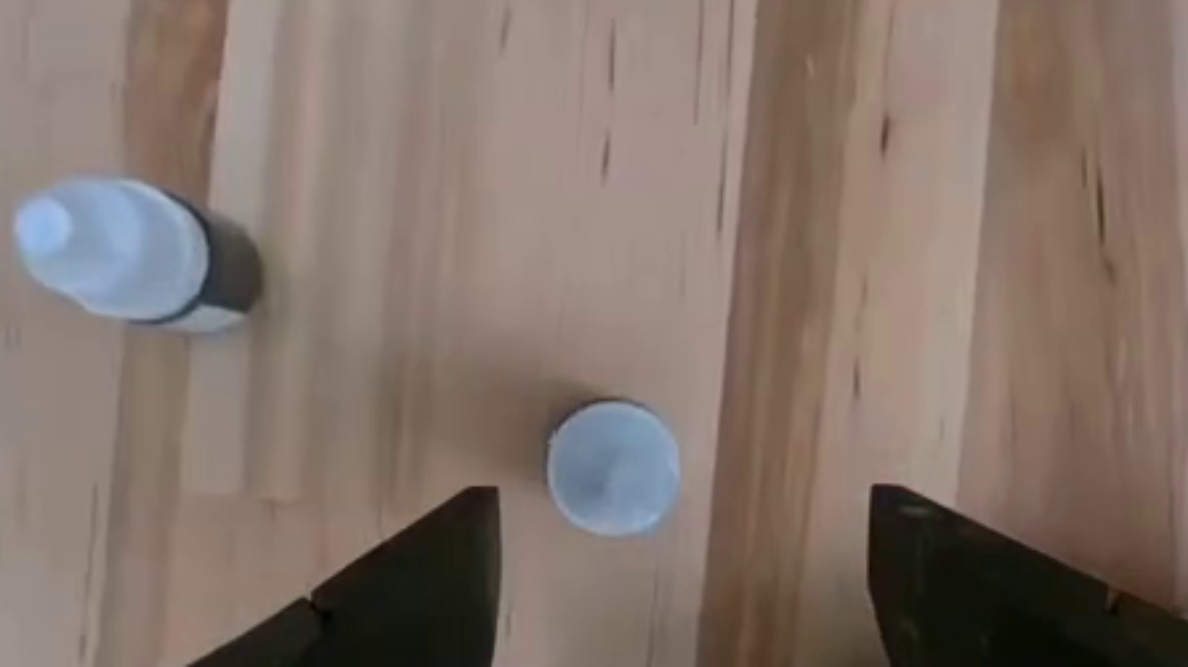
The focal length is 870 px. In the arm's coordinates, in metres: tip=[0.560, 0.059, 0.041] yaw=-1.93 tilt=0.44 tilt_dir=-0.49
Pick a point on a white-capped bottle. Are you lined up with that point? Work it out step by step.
White-capped bottle: pixel (617, 469)
Going straight down, the gripper lands at: (690, 518)
Error right in the image ≈ -0.009 m
Error up in the image ≈ 0.006 m
Image right, in the arm's axes = (cos(yaw), sin(yaw)) = (cos(-1.93), sin(-1.93)) = (-0.352, -0.936)
Image up, in the arm's axes = (-sin(yaw), cos(yaw)) = (0.936, -0.352)
Move = error right × image right + error up × image up = -0.009 × (-0.352, -0.936) + 0.006 × (0.936, -0.352) = (0.009, 0.006) m
Goal = tip + move = (0.560, 0.059) + (0.009, 0.006) = (0.569, 0.065) m
Distance to move = √(0.009² + 0.006²) = 0.011 m
Lined up (within 0.02 m)? 0.011 < 0.02, so yes
